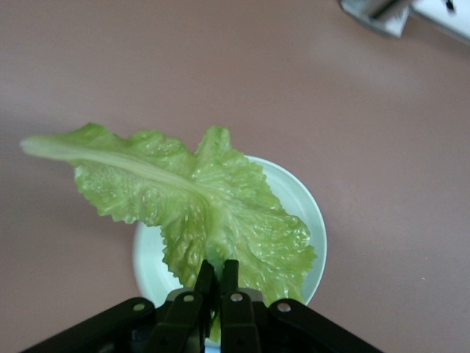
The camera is thirty-two centimetres above the table.
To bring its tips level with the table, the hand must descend sixteen centimetres.
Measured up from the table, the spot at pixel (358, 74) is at zero centimetres.
